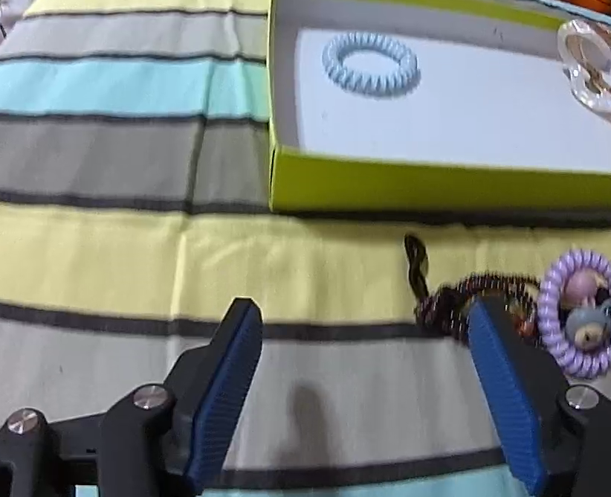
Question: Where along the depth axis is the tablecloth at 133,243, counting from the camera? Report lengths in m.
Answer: 0.171

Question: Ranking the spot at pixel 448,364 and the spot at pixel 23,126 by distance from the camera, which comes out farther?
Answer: spot at pixel 23,126

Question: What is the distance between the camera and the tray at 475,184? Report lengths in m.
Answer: 0.177

